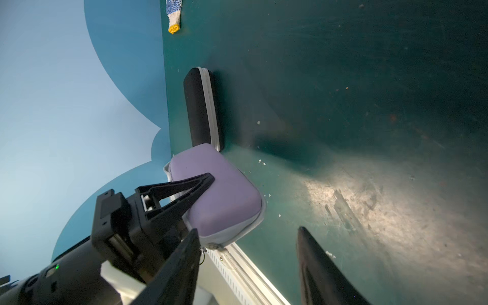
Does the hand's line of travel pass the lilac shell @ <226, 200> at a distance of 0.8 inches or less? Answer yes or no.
no
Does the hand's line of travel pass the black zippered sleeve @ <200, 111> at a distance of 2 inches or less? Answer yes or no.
no
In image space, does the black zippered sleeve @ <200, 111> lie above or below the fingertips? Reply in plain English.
The black zippered sleeve @ <200, 111> appears above the fingertips in the shot.
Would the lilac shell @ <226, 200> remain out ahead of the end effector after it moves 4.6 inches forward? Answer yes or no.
no
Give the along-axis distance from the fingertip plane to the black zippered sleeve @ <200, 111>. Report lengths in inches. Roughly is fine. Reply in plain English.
Projected onto the approach axis, the distance from the fingertips to the black zippered sleeve @ <200, 111> comes to 11 inches.
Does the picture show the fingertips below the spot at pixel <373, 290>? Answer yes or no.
No.
